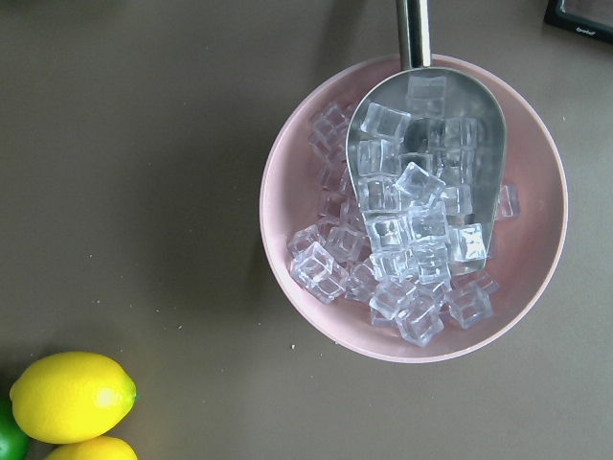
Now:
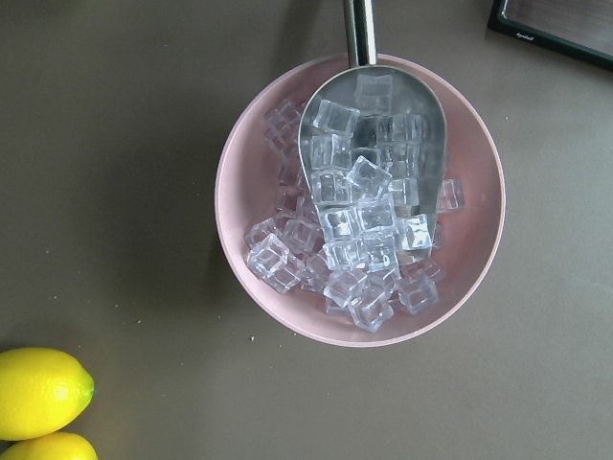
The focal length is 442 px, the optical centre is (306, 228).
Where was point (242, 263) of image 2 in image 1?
[285, 271]
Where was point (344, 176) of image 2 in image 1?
[393, 183]
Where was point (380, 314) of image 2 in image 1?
[429, 328]
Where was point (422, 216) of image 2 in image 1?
[477, 225]
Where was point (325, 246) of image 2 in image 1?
[372, 256]
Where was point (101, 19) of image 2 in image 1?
[143, 23]
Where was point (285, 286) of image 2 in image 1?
[329, 295]
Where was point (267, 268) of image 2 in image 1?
[311, 277]
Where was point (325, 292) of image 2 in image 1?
[371, 303]
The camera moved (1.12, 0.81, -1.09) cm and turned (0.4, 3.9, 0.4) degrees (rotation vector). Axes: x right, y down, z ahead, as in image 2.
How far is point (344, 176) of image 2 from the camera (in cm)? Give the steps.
In image 1: (393, 183)
Lens distortion: small
Without the rotation = (393, 183) rotated by (-0.4, -3.9, -0.4) degrees = (362, 186)
Shift in x = 362 - 344 = 18 px
Pixels from centre = 362 - 306 = 56 px
Depth = (focal length * move right - pixels from centre * move ahead) / shift = (442 * 1.12 - 56 * (-1.09)) / 18 = (495.04 - (-61.04)) / 18 = 556.08 / 18 = 30.9 cm
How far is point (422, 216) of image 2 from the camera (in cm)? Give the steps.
In image 1: (477, 225)
Lens distortion: small
Without the rotation = (477, 225) rotated by (-0.4, -3.9, -0.4) degrees = (443, 227)
Shift in x = 443 - 422 = 21 px
Pixels from centre = 443 - 306 = 137 px
Depth = (focal length * move right - pixels from centre * move ahead) / shift = (442 * 1.12 - 137 * (-1.09)) / 21 = (495.04 - (-149.33)) / 21 = 644.37 / 21 = 30.7 cm
